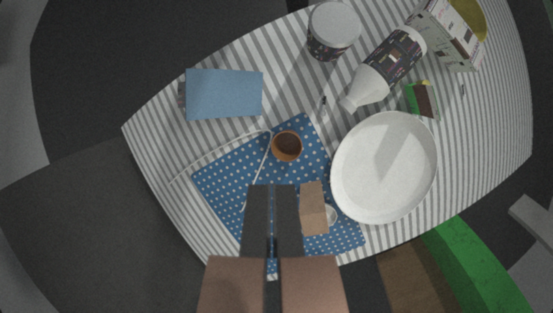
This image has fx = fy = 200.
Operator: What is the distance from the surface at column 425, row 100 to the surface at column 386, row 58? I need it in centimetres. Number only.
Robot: 10
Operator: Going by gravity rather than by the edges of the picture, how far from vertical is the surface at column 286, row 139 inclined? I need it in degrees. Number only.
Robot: 90
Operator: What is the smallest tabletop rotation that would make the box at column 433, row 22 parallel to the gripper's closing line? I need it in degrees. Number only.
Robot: 34
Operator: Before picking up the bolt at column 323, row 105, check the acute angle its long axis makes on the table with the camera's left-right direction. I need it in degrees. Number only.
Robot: 84
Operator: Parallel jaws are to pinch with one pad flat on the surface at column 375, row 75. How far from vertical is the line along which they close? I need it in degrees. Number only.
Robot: 16
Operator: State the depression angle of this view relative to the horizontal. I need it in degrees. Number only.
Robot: 70
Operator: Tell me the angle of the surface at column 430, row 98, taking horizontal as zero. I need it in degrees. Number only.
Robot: 90
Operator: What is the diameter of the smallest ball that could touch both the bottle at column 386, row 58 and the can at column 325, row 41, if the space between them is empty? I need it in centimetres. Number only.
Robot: 3
